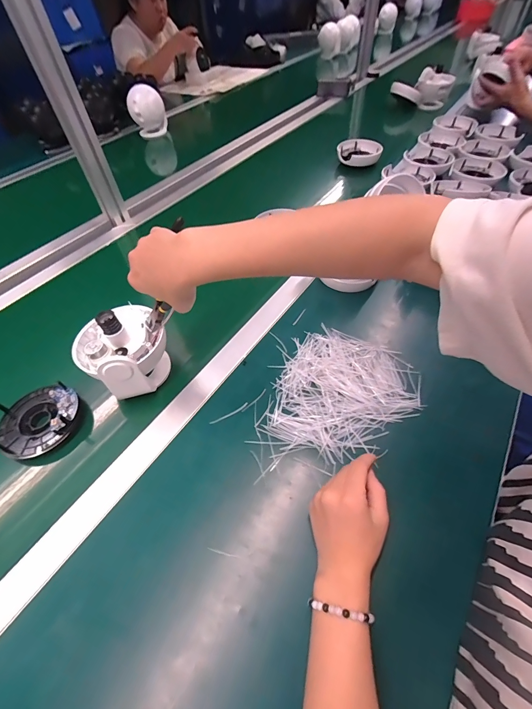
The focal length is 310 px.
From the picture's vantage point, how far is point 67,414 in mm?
406

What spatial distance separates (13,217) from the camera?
1046mm

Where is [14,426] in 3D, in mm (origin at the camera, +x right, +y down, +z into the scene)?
(-326, 93, 407)

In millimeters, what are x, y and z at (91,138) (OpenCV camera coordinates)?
(-345, -427, 620)

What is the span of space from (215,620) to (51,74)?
0.827 metres

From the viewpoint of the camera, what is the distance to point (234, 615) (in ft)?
0.950

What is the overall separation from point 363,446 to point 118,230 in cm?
71.1

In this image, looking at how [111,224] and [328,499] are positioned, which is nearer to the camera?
[328,499]

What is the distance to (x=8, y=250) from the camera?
3.441ft

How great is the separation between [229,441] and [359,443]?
0.522ft

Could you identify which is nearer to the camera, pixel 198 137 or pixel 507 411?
pixel 507 411

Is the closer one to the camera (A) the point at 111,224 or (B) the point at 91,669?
(B) the point at 91,669

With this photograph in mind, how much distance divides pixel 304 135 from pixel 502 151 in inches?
24.59

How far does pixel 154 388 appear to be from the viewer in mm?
441

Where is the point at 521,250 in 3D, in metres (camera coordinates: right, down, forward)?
(0.153, -0.063, 0.188)

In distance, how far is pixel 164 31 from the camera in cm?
161.1

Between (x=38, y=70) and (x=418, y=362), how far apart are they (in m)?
0.786

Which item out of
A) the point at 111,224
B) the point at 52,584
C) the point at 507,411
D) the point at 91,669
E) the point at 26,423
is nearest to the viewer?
the point at 91,669

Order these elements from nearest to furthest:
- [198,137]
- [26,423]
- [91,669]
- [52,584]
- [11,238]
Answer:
[91,669]
[52,584]
[26,423]
[11,238]
[198,137]

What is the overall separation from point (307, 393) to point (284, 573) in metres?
0.205

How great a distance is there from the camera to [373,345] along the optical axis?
1.567 ft

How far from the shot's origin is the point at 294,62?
1724 mm

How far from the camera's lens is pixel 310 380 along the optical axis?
17.21 inches
